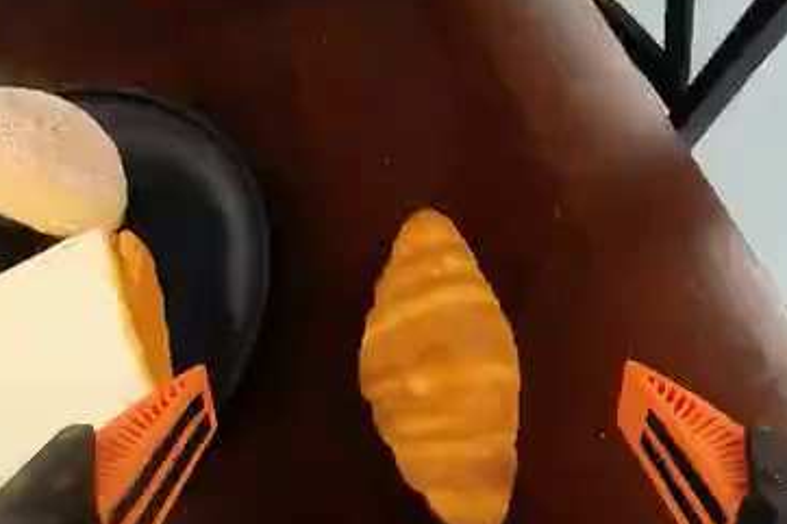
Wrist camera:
Which way would a fan aimed from the croissant at the round bun push the air, right or left as seen by the camera? Answer: left
If you spun the picture half a turn, which of the round bun or the croissant would sit higher in the frame? Answer: the croissant
Moving from the round bun to the croissant, does the horizontal pixel coordinate increase? Answer: yes
